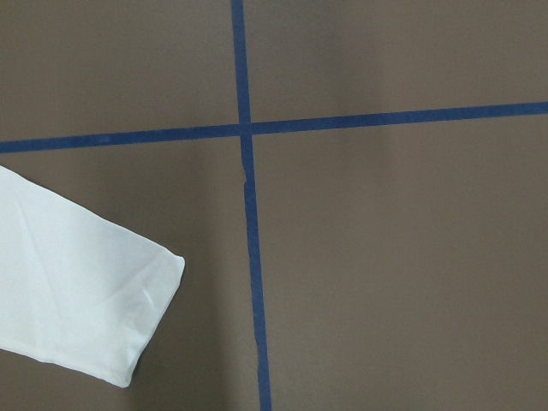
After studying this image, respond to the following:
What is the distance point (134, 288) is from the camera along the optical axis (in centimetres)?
34.2

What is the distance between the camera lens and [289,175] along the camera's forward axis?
0.339 m

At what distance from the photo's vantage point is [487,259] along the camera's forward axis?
0.341 m

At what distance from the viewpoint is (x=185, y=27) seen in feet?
1.100

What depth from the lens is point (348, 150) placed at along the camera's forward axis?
0.338 meters

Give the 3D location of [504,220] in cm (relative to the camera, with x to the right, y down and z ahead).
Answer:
(19.8, 1.4, 34.0)

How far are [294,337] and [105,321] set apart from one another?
0.165 metres

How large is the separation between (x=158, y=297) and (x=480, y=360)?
0.285 metres

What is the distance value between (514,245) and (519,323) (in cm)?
6.8

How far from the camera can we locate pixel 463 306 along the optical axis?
13.49 inches

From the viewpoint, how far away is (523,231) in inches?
13.41

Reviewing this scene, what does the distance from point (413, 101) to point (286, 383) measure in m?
0.266

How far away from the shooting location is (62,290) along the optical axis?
0.342 meters

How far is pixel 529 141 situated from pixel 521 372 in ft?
0.660

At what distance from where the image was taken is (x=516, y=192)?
0.340 metres

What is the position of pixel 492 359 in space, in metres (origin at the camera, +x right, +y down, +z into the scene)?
(0.190, 0.135, 0.344)

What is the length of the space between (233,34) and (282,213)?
157mm

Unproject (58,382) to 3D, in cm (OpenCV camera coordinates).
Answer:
(-19.0, 15.6, 34.6)
